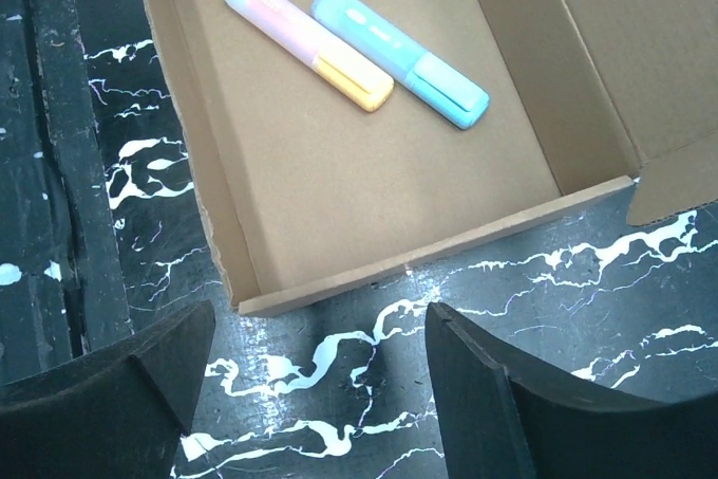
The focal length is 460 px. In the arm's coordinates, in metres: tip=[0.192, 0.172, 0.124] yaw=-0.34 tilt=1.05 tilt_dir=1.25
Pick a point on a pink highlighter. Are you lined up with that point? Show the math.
Pink highlighter: at (290, 26)
Spot straight below the gripper: (331, 323)
Offset right in the picture ≈ -0.021 m
Offset up in the picture ≈ 0.170 m
Picture right, in the arm's axes = (cos(yaw), sin(yaw)) = (cos(-0.34), sin(-0.34)) = (0.943, -0.333)
Picture up, in the arm's axes = (-sin(yaw), cos(yaw)) = (0.333, 0.943)
Move = offset right × picture right + offset up × picture up = -0.021 × (0.943, -0.333) + 0.170 × (0.333, 0.943) = (0.037, 0.167) m
Target = tip + move = (0.192, 0.172) + (0.037, 0.167) = (0.229, 0.339) m
Distance to move = √(0.037² + 0.167²) = 0.171 m
Lined up (within 0.02 m)? 0.171 ≥ 0.02, so no
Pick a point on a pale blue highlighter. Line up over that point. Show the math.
Pale blue highlighter: at (418, 69)
Spot straight below the gripper: (331, 323)
Offset right in the picture ≈ 0.051 m
Offset up in the picture ≈ 0.139 m
Picture right, in the arm's axes = (cos(yaw), sin(yaw)) = (cos(-0.34), sin(-0.34)) = (0.943, -0.333)
Picture up, in the arm's axes = (-sin(yaw), cos(yaw)) = (0.333, 0.943)
Move = offset right × picture right + offset up × picture up = 0.051 × (0.943, -0.333) + 0.139 × (0.333, 0.943) = (0.094, 0.114) m
Target = tip + move = (0.192, 0.172) + (0.094, 0.114) = (0.286, 0.286) m
Distance to move = √(0.094² + 0.114²) = 0.148 m
Lined up already (within 0.02 m)? 0.148 ≥ 0.02, so no
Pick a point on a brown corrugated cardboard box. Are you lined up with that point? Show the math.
Brown corrugated cardboard box: at (636, 87)
Spot straight below the gripper: (331, 323)
Offset right in the picture ≈ 0.131 m
Offset up in the picture ≈ 0.092 m
Picture right, in the arm's axes = (cos(yaw), sin(yaw)) = (cos(-0.34), sin(-0.34)) = (0.943, -0.333)
Picture up, in the arm's axes = (-sin(yaw), cos(yaw)) = (0.333, 0.943)
Move = offset right × picture right + offset up × picture up = 0.131 × (0.943, -0.333) + 0.092 × (0.333, 0.943) = (0.154, 0.043) m
Target = tip + move = (0.192, 0.172) + (0.154, 0.043) = (0.346, 0.215) m
Distance to move = √(0.154² + 0.043²) = 0.160 m
Lined up (within 0.02 m)? 0.160 ≥ 0.02, so no
